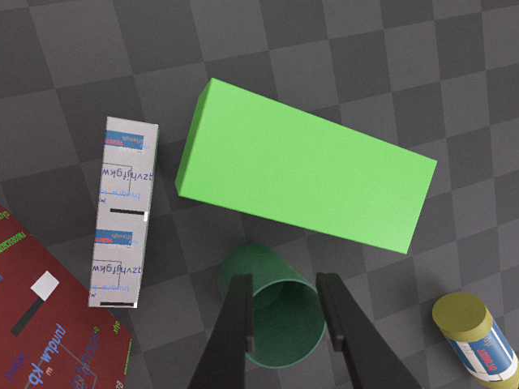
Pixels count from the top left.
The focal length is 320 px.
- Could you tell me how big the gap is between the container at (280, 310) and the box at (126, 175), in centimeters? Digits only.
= 6.2
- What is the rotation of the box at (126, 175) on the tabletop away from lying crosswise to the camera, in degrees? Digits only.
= 81
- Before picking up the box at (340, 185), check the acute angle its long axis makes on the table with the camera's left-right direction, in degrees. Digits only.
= 17
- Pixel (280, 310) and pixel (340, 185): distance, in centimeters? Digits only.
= 12.3
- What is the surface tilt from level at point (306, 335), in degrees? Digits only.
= 90
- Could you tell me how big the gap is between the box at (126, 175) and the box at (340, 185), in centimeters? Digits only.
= 1.6
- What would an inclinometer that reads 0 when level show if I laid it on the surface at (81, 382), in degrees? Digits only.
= 90
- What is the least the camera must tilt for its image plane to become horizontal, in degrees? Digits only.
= 19
